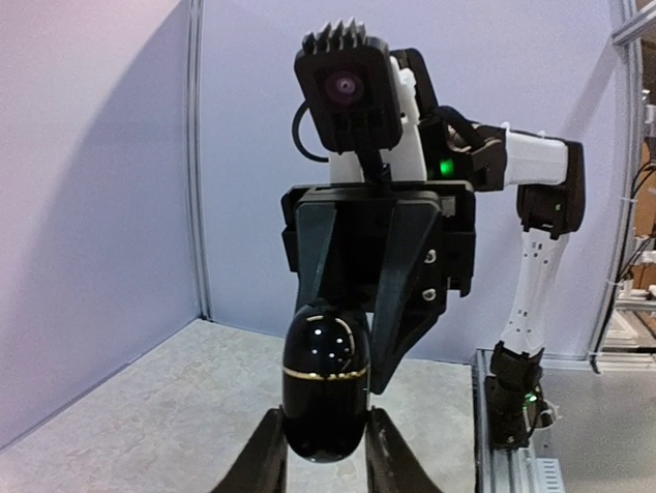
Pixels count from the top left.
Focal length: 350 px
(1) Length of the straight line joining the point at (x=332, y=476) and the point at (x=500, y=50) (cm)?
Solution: 81.0 centimetres
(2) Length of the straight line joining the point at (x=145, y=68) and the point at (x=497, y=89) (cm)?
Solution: 75.8 centimetres
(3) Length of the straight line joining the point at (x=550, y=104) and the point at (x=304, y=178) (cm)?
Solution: 55.7 centimetres
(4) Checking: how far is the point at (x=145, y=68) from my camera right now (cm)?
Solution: 65.5 centimetres
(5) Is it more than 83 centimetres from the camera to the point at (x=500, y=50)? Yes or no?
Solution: no
